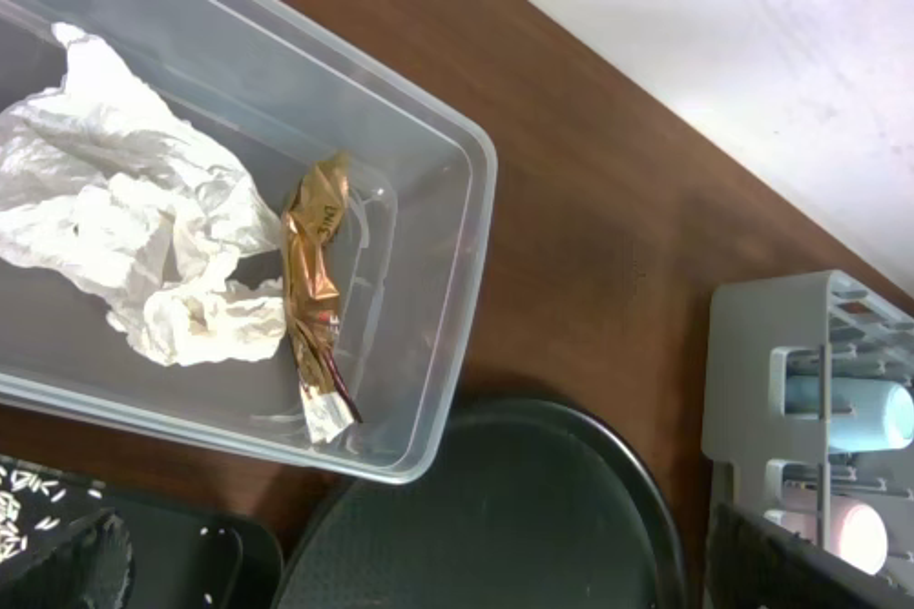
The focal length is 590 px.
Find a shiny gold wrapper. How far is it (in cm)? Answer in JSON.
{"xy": [316, 274], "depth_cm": 32.7}
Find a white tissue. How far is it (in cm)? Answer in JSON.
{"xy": [112, 219], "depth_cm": 26.6}
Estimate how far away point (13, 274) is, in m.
0.278
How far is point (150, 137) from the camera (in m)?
0.309
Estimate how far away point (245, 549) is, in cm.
32.0
